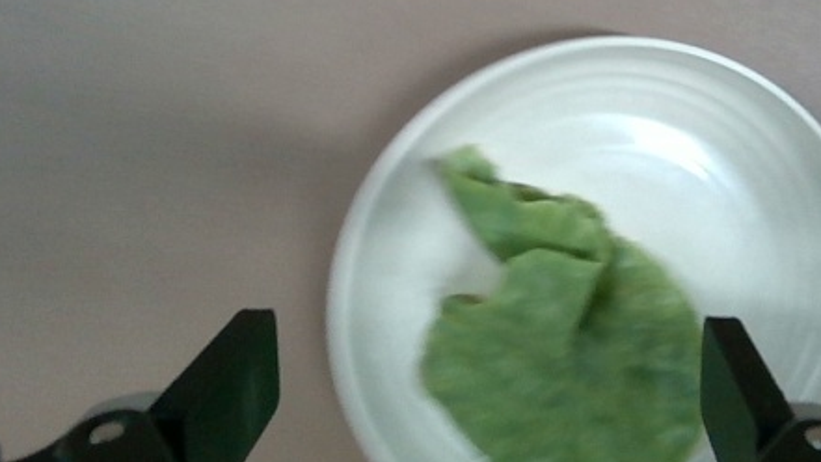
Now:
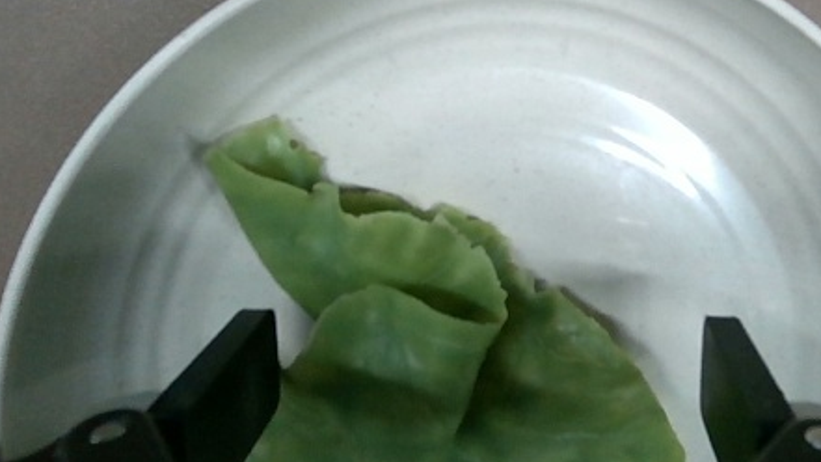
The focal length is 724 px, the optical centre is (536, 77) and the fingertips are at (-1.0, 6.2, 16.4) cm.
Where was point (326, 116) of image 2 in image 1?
[501, 142]
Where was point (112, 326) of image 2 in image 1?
[388, 261]
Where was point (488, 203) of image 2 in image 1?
[593, 192]
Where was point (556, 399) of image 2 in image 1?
[634, 304]
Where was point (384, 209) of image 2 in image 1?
[538, 198]
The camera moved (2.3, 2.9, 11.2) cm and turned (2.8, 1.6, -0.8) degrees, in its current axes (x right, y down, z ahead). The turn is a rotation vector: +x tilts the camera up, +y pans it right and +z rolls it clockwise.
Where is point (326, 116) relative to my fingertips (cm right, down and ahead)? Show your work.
In image 1: (501, 142)
Lens distortion: small
Without the rotation = (501, 142) rotated by (-2.8, -1.6, 0.8) degrees = (479, 177)
Parallax in x = 479 − 326 = 153 px
Pixels from centre = 479 − 536 = -57 px
Depth = (focal length × move right − pixels from centre × move ahead) ÷ parallax = (724 × 2.3 − (-57) × 11.2) ÷ 153 = (1665.2 − (-638.4)) ÷ 153 = 2303.6 ÷ 153 = 15.1 cm
Right of the camera = (x − centre x) × depth ÷ focal length = (326 − 536) × 15.1 ÷ 724 = -4.4 cm
Down from the camera = (y − centre y) × depth ÷ focal length = (116 − 77) × 15.1 ÷ 724 = 0.8 cm
From the fingertips = (right, down, depth) − fingertips = (-4.4, 0.8, 15.1) − (-1.0, 6.2, 16.4) = (-3.4, -5.4, -1.3) cm
Would the fingertips close on that exact spot? no
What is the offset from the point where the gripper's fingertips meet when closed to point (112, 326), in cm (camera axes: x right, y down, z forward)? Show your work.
In image 1: (388, 261)
Lens distortion: small
Without the rotation = (388, 261) rotated by (-2.8, -1.6, 0.8) degrees = (362, 298)
Parallax in x = 362 − 112 = 250 px
Pixels from centre = 362 − 536 = -174 px
Depth = (focal length × move right − pixels from centre × move ahead) ÷ parallax = (724 × 2.3 − (-174) × 11.2) ÷ 250 = (1665.2 − (-1948.8)) ÷ 250 = 3614 ÷ 250 = 14.5 cm
Right of the camera ≈ -8.6 cm
Down from the camera ≈ 5.1 cm
From the fingertips = (right, down, depth) − fingertips = (-8.6, 5.1, 14.5) − (-1.0, 6.2, 16.4) = (-7.6, -1.1, -1.9) cm
Would the fingertips close on that exact spot? no
